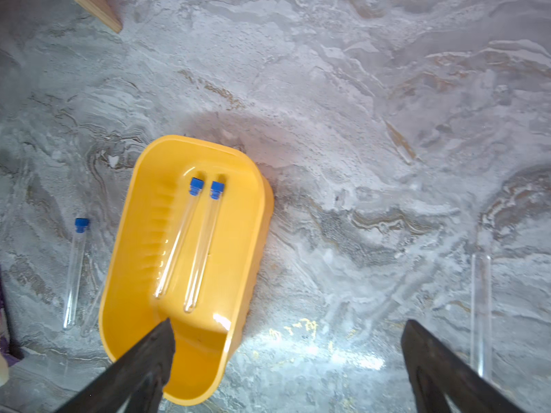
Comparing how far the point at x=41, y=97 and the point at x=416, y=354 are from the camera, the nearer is the point at x=416, y=354.
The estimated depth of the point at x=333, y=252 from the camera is 260 mm.
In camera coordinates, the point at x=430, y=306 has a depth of 228 mm.
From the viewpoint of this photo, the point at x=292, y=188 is 278 mm away.
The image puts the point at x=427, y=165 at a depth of 234 mm.
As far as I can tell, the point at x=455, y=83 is 229 mm from the camera.
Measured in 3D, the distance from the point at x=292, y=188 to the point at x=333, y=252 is 84 mm.
